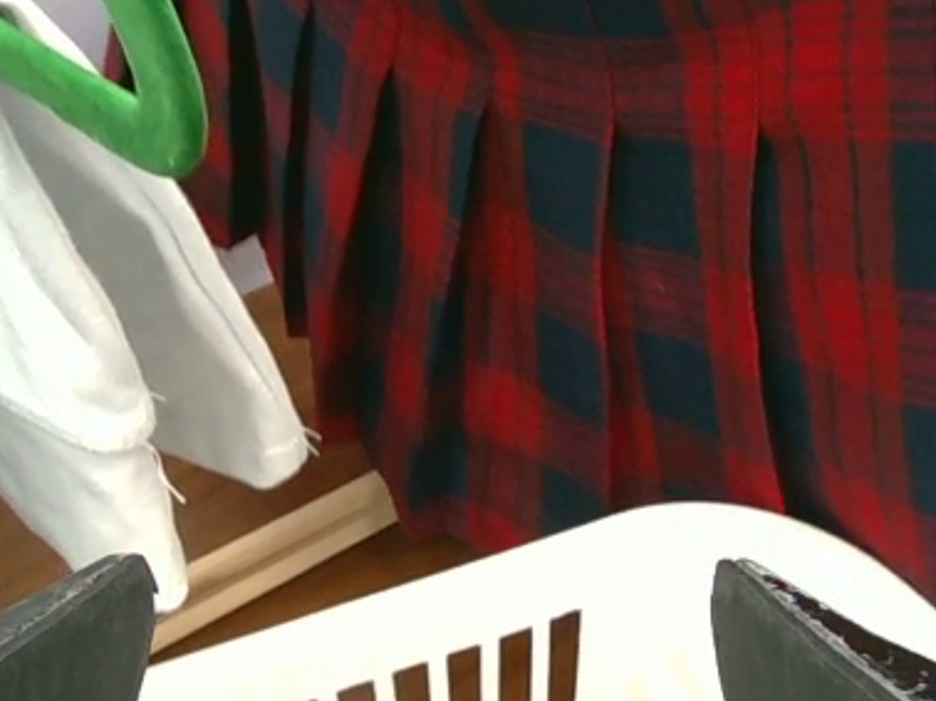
(1) Let me know the depth of the white garment located at (1, 268). Roughly is fine.
Solution: 24 centimetres
(2) How far should I advance the hand so its fingertips are level with the red plaid pleated skirt located at (716, 194)? Roughly is fine.
Solution: 21 centimetres
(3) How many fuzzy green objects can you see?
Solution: There is one fuzzy green object, at the upper left.
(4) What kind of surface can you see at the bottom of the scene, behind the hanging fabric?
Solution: It is a brown wooden surface with a lighter strip of wood along it.
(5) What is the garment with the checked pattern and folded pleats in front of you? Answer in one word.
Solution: Skirt
